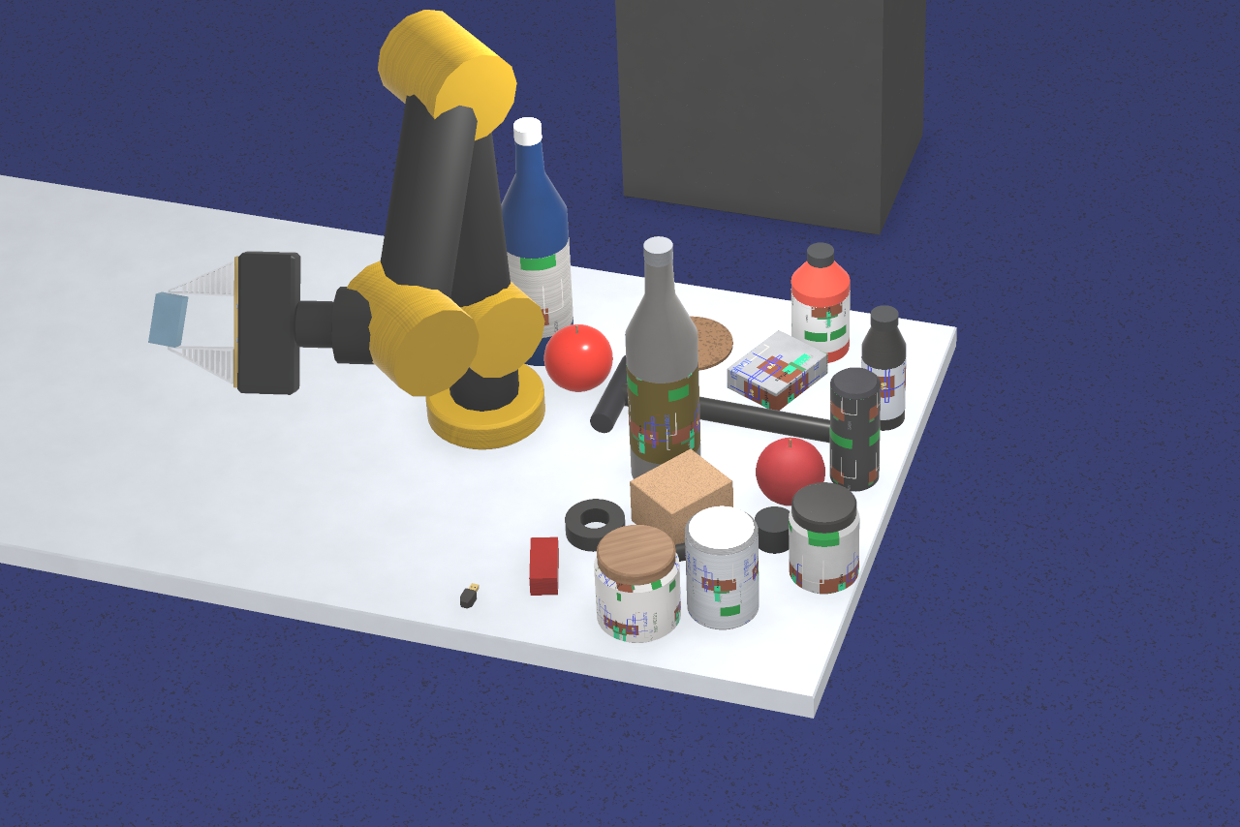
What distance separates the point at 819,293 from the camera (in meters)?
3.733

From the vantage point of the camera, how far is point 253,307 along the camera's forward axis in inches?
132.79

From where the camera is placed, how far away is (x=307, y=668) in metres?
4.582

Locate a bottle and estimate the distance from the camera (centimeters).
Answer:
(821, 303), 373.8 centimeters

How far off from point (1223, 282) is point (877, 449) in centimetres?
173.2

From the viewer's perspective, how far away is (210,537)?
3.597m

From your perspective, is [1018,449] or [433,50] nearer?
[433,50]

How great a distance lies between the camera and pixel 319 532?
3.598 m

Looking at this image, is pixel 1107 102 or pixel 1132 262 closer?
pixel 1132 262

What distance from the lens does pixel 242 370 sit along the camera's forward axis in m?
3.382

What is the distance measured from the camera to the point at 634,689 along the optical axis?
178.23 inches

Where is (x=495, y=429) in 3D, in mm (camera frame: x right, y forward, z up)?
(-135, 3674, -17)

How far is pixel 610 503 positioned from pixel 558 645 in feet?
0.678

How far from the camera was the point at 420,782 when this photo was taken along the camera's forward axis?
14.454 feet

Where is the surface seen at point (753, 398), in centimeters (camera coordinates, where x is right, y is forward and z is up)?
(14.7, 374.0, 1.7)

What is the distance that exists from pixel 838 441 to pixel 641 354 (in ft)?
0.771

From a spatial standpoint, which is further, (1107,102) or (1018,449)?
(1107,102)

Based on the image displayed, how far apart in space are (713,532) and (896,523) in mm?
1396

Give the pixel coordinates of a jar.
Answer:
(823,538)
